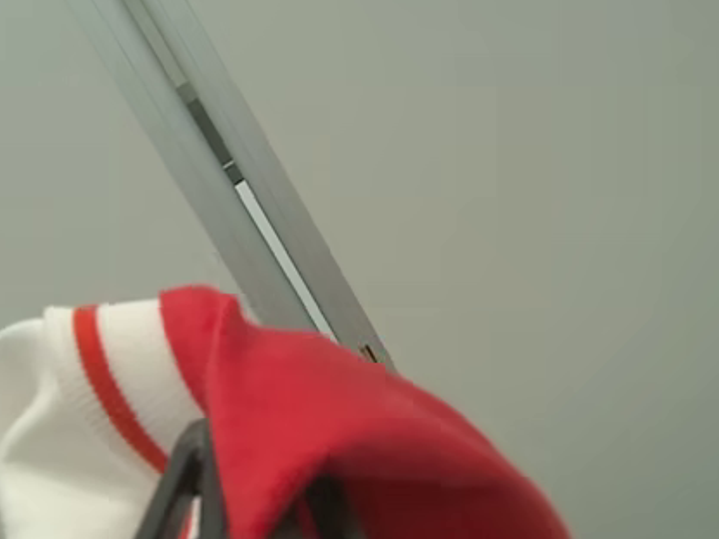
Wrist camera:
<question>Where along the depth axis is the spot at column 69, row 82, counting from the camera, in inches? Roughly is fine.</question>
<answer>roughly 24 inches</answer>
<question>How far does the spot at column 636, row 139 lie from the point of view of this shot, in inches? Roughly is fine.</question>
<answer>roughly 23 inches</answer>
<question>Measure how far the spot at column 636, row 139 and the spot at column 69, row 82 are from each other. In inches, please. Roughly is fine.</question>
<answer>roughly 15 inches</answer>
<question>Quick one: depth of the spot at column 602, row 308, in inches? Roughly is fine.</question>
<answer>roughly 24 inches</answer>
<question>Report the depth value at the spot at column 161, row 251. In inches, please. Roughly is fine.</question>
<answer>roughly 25 inches</answer>
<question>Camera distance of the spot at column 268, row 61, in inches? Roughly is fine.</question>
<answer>roughly 24 inches</answer>
